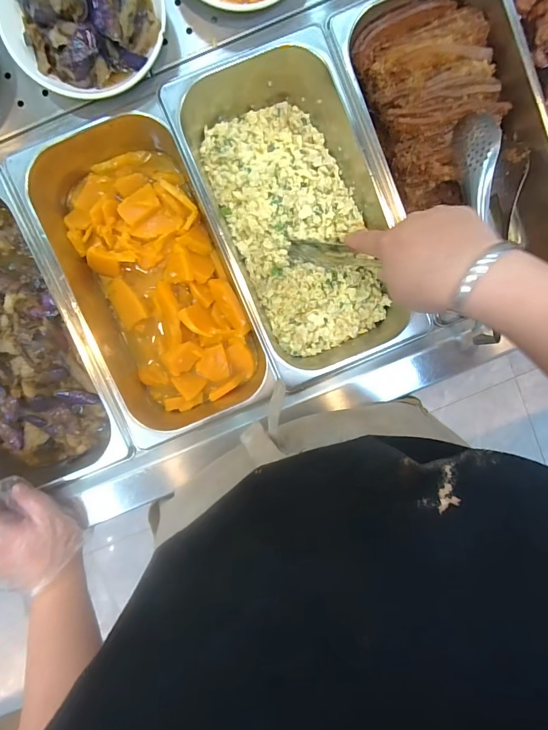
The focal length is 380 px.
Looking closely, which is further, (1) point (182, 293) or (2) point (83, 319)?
(1) point (182, 293)

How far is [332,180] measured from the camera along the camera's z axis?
1.415ft

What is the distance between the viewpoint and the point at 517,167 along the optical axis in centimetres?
40.7

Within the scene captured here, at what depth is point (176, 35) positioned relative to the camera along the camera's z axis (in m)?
0.372

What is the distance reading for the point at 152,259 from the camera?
1.424ft

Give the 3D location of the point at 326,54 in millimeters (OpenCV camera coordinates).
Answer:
(51, -299, 370)

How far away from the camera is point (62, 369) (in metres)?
0.425

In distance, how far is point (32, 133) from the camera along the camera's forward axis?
38.3 cm

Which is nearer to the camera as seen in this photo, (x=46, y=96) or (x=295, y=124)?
(x=46, y=96)

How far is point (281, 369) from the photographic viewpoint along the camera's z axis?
1.292ft

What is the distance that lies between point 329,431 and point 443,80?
363mm

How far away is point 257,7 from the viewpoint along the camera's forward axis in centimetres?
36.9

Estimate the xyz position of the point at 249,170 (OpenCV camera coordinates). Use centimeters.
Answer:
(-2.7, -21.2, 41.9)

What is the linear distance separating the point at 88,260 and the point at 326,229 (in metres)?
0.268

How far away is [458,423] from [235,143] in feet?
4.211

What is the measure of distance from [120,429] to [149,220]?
0.768 feet

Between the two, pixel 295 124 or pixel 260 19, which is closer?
pixel 260 19

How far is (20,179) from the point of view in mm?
377

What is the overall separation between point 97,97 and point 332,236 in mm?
266

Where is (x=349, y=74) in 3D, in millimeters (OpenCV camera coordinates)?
(74, -285, 377)

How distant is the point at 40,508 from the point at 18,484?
3.8 centimetres
